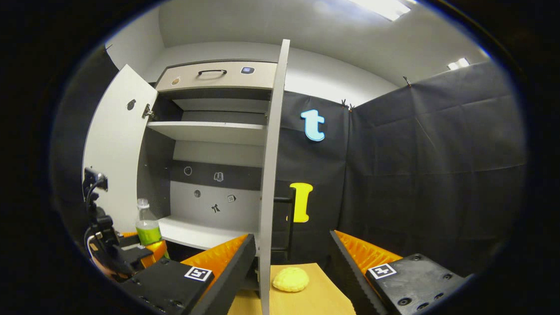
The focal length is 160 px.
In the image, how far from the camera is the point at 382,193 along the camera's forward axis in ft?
2.695

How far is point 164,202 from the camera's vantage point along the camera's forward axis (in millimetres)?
623

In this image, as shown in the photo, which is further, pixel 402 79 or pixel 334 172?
pixel 402 79

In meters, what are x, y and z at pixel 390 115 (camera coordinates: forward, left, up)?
(0.872, -0.748, 0.336)

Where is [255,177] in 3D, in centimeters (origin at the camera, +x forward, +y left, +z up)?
(77.3, 12.1, -11.3)

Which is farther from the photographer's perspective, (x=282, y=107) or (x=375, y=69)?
(x=375, y=69)

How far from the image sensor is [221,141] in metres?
0.715

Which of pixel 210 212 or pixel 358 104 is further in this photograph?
pixel 358 104

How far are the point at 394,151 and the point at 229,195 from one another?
0.991 meters

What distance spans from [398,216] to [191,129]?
1.112 m

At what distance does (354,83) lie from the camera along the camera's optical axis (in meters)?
1.680

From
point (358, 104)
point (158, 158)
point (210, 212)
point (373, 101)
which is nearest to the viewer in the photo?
point (158, 158)

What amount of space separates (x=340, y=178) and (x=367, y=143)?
1.245 ft

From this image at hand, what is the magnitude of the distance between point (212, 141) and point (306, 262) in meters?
1.187

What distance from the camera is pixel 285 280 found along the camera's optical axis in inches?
19.99

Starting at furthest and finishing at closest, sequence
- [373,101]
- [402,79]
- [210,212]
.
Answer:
[402,79], [373,101], [210,212]

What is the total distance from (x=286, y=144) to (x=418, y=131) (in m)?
0.890

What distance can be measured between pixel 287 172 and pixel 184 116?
0.777 meters

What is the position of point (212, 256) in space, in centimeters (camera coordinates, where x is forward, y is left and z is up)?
(9.0, 5.2, -8.3)

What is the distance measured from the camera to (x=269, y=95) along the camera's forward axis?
54.4 centimetres

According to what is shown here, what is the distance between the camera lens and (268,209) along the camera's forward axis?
200 mm

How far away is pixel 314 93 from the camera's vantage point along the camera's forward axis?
138.5cm

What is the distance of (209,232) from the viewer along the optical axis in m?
0.579
